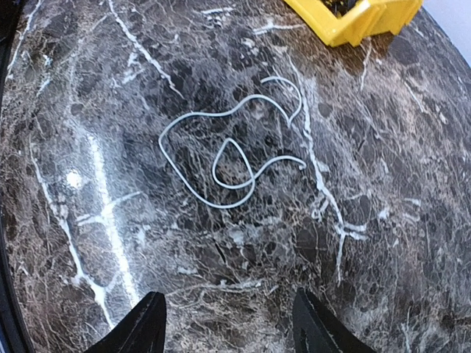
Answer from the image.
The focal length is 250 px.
Question: Which side would I find the yellow bin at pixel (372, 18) on relative to my fingers, left or right?
Answer: I'd say right.

Question: Along the approach direction, how far is the yellow bin past the fingertips? No need to be exact.
Answer: 185mm.

Question: Please report the up or down distance, in the wrist camera image, between the gripper's pointing line and the yellow bin. No need to be exact.
Answer: You need 151mm up.

